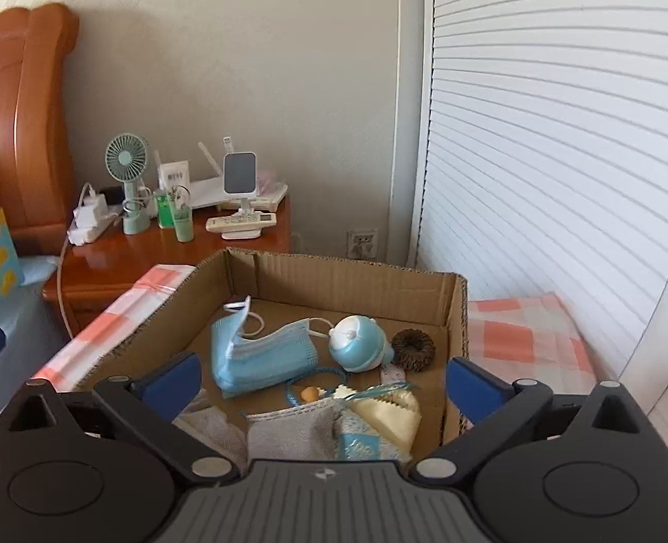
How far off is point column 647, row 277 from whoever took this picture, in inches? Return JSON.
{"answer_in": 10.7}
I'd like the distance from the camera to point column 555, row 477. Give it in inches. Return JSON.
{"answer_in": 2.1}
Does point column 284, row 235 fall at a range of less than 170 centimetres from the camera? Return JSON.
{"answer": true}
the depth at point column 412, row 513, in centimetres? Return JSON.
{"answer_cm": 5.0}
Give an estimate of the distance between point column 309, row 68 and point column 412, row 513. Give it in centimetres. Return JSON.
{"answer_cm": 90.6}
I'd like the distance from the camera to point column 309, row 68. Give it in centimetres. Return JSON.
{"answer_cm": 79.8}
